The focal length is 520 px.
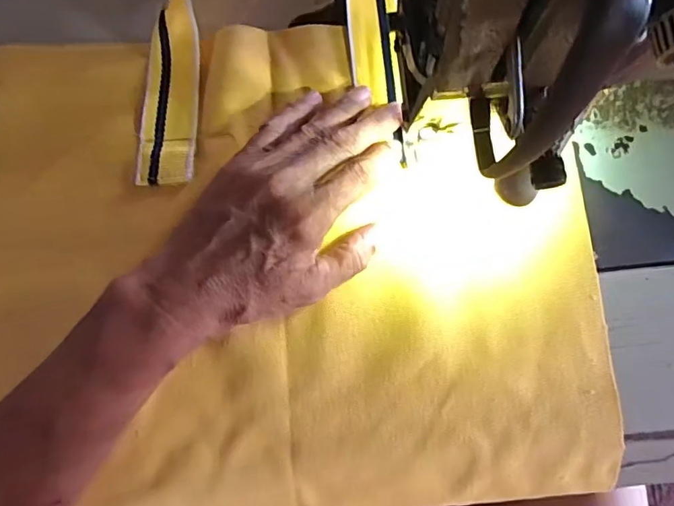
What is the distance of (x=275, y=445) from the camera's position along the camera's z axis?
0.295 metres

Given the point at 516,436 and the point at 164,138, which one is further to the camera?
the point at 164,138

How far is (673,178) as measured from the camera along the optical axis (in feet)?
1.007

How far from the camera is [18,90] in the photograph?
1.087ft

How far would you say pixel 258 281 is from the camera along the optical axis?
26.6cm

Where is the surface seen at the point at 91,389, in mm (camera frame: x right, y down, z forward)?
(-112, 62, 252)

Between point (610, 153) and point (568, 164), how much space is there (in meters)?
0.028

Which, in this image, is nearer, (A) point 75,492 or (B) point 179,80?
(A) point 75,492

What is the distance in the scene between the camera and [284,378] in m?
0.300

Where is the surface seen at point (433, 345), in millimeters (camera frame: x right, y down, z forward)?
(56, 52, 296)

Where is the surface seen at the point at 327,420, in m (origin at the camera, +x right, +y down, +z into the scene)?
(-0.004, 0.092, 0.295)

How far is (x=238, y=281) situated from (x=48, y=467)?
114 millimetres

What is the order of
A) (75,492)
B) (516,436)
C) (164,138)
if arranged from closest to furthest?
(75,492) < (516,436) < (164,138)

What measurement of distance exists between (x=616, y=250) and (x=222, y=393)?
244 millimetres

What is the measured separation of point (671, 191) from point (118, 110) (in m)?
0.342

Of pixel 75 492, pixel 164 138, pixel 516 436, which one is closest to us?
pixel 75 492

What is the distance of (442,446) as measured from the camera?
290 millimetres

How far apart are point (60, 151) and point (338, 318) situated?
0.635ft

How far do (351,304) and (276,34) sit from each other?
0.177 m

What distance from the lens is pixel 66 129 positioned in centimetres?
32.4

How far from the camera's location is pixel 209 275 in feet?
0.861

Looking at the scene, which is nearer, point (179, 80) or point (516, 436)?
point (516, 436)

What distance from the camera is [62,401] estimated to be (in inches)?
9.79
